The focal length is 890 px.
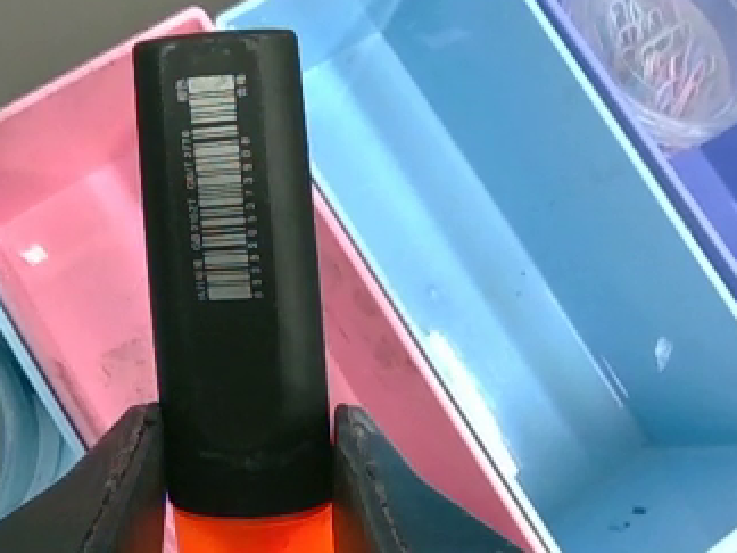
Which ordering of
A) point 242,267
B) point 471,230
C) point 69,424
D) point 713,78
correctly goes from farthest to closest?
point 471,230
point 713,78
point 69,424
point 242,267

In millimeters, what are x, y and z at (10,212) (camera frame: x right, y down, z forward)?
(-103, -19, 245)

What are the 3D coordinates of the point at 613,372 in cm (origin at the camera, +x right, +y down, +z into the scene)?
(7.5, 3.0, 28.7)

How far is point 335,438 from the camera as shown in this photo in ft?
0.43

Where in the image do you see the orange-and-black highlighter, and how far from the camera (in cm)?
(228,224), 12.7 cm

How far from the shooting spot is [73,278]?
253 millimetres

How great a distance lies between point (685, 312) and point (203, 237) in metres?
0.16

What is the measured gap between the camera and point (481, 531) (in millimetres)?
93

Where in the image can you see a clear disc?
[674,17]

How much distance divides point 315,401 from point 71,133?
12.7cm

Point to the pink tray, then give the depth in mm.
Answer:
(71, 210), 256 mm

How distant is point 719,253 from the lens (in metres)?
0.23

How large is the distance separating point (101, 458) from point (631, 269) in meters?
0.18

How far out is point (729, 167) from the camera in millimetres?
309

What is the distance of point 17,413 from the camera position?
17.9 centimetres

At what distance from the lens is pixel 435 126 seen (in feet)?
0.96

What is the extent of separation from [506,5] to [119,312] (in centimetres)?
13.5

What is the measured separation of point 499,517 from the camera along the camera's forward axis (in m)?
0.21

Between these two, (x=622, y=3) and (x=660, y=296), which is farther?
(x=622, y=3)

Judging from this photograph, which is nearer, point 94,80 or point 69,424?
point 69,424
